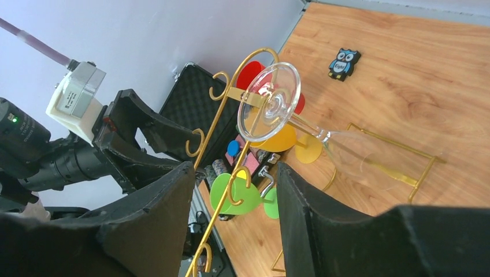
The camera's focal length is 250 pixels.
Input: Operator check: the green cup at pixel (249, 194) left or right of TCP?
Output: right
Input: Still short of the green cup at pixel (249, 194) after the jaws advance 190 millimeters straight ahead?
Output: No.
